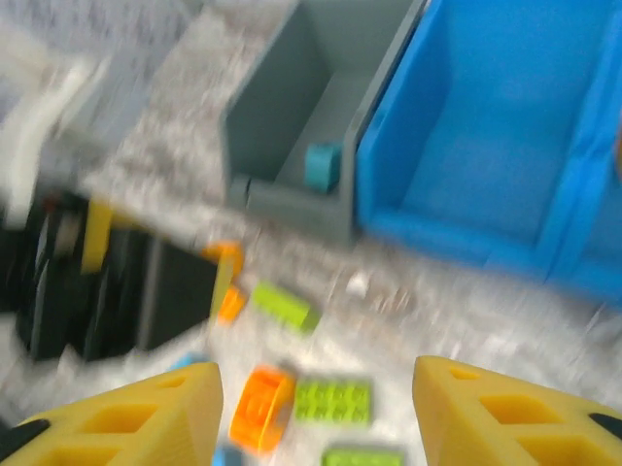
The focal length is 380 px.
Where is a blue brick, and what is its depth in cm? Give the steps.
Position in the image: (323, 159)
Endpoints: (321, 190), (323, 144)
Size in pixels = sqrt((323 - 321)^2 + (190 - 144)^2) = 46 px
Physical size ≈ 5.1 cm
Distance from the camera = focal length * physical size / size in pixels = 380 * 5.1 / 46 = 42.1 cm
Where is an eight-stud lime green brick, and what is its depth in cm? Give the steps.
Position in the image: (273, 300)
Endpoints: (255, 289), (316, 324)
Size in pixels = sqrt((316 - 255)^2 + (324 - 289)^2) = 70 px
Physical size ≈ 6.8 cm
Distance from the camera = focal length * physical size / size in pixels = 380 * 6.8 / 70 = 36.9 cm
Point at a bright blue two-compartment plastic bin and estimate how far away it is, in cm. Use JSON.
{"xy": [493, 123], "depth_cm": 39.2}
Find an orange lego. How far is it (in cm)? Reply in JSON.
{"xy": [259, 421], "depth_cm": 30.4}
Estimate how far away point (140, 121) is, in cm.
63.5
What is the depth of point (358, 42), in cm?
44.0
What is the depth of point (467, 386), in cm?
7.3
